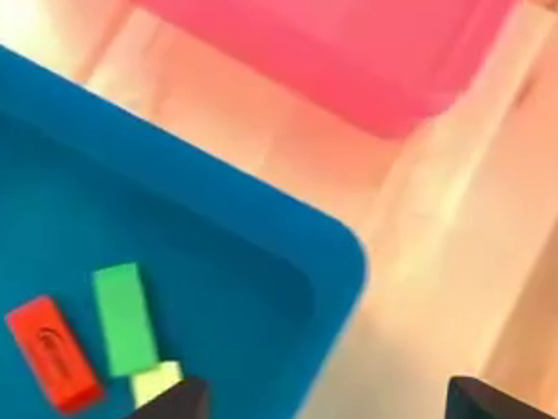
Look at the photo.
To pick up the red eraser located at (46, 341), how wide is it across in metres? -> 0.023 m
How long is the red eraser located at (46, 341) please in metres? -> 0.050 m
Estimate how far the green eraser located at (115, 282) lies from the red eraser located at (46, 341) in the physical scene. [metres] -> 0.039 m
